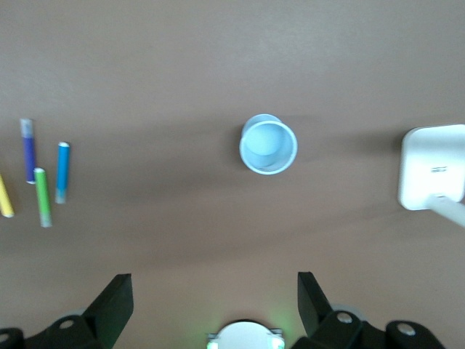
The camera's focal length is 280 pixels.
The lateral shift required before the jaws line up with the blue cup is 8.1 centimetres right.
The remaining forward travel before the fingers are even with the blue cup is 38.4 centimetres.
